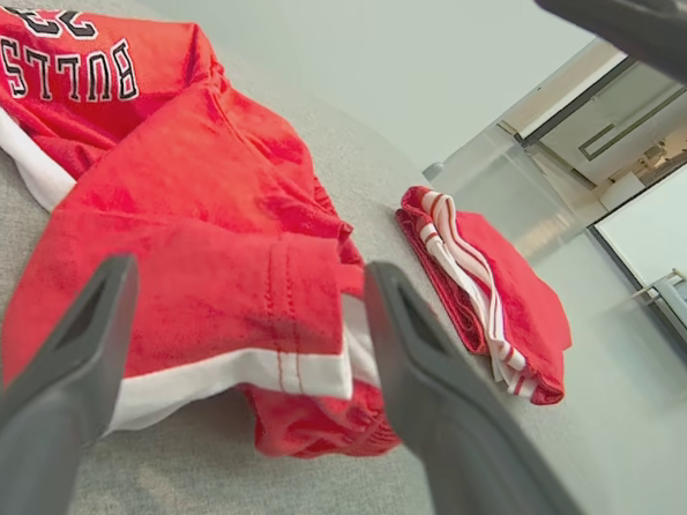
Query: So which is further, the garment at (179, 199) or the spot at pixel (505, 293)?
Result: The spot at pixel (505, 293) is the more distant one.
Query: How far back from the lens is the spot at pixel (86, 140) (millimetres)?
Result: Roughly 214 mm from the viewpoint.
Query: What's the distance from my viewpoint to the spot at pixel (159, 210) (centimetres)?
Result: Maybe 18.7 cm.
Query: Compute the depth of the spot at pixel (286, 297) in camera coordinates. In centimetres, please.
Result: Its depth is about 14.1 cm.
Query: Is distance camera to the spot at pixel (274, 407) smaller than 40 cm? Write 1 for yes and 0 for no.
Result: 1
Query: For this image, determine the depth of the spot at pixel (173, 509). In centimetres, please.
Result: It's 18.3 cm away.
